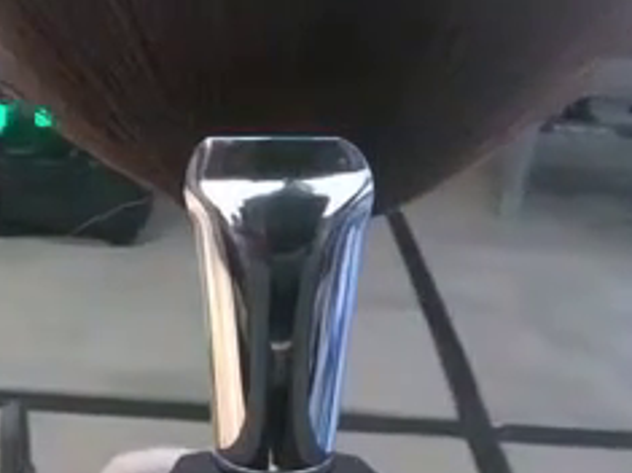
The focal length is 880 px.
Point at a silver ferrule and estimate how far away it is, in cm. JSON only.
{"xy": [278, 186], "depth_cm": 8.6}
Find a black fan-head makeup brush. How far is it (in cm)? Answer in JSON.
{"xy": [289, 20], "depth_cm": 8.9}
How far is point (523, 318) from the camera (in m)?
2.386
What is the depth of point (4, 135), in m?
2.605
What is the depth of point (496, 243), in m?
2.837
